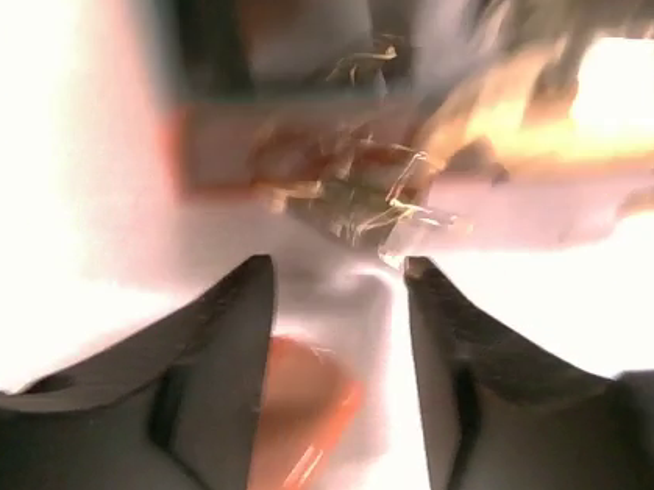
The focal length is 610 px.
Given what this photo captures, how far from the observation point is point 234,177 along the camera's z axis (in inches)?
5.98

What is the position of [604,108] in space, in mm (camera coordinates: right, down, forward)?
(72, -35, 152)

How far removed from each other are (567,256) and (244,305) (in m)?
0.104

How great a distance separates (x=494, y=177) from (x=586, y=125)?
0.088 feet

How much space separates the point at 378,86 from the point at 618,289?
3.62 inches

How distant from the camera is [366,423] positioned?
0.515ft

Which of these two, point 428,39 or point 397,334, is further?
point 428,39

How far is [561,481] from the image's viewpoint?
3.0 cm

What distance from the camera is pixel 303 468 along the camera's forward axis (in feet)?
0.497

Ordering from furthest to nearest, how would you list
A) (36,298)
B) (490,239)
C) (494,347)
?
(490,239)
(36,298)
(494,347)

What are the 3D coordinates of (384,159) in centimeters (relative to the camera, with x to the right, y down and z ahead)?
(1.5, -2.2, 15.4)

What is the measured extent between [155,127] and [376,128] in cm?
5.5

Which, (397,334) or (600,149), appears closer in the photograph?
(397,334)

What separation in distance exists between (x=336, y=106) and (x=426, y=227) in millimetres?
40

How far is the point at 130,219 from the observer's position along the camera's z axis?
0.493 feet

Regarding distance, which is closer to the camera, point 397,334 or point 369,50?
point 397,334

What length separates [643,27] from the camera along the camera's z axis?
14.9 cm

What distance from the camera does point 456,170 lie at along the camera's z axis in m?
0.158

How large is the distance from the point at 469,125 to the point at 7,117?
11.2 cm

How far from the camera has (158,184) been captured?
5.98 inches

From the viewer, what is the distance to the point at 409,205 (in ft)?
0.520

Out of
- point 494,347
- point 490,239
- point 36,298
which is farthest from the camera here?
point 490,239

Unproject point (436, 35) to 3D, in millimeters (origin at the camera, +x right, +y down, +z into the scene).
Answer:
(27, -53, 149)
